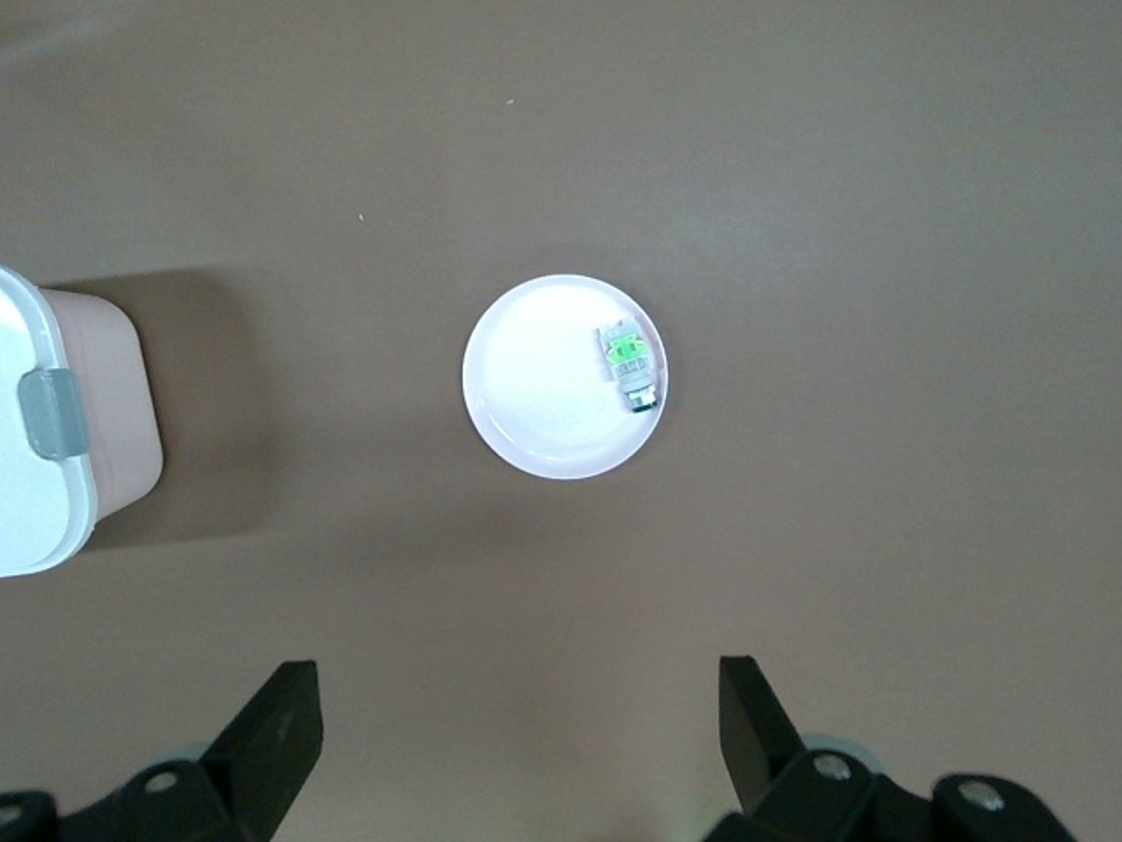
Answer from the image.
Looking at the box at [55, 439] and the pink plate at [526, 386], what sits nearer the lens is the box.
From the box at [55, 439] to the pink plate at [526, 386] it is 0.364 metres.
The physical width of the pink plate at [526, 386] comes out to 0.186 metres.
